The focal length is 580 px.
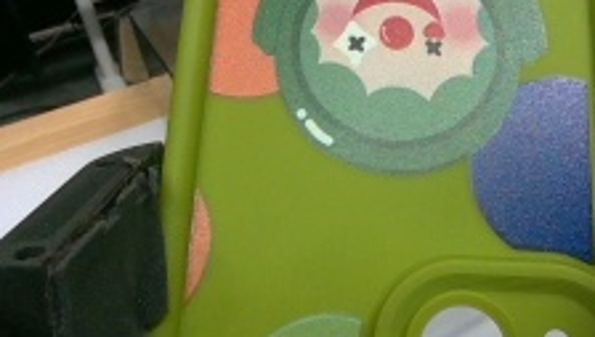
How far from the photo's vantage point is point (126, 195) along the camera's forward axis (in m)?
0.077

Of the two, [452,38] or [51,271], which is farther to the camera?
[452,38]

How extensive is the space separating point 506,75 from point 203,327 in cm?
5.8

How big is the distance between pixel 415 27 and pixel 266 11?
2.4cm

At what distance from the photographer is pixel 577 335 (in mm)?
79

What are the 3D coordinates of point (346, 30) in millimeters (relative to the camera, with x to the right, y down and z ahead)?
(8, -22, 89)

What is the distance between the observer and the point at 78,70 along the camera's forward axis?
184.1 centimetres

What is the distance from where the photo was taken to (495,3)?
3.47 inches

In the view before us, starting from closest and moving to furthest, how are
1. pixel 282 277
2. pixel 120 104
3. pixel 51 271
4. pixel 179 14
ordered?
pixel 51 271 < pixel 282 277 < pixel 179 14 < pixel 120 104

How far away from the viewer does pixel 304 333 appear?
8.1 cm

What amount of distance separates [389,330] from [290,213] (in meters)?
0.022

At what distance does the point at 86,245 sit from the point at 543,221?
0.200 ft

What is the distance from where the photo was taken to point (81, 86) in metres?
1.764

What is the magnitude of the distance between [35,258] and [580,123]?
7.4 centimetres

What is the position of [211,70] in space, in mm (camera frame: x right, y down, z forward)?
(-13, -15, 91)

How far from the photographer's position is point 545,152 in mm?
82

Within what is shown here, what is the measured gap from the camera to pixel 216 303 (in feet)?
0.277

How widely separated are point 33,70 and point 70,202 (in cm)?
167.6

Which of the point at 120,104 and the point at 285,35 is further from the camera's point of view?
the point at 120,104

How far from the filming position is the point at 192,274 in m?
0.086

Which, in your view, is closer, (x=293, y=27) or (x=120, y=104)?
(x=293, y=27)

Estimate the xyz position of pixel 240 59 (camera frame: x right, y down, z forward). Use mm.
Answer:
(-9, -17, 90)

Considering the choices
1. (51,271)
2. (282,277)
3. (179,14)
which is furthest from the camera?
(179,14)
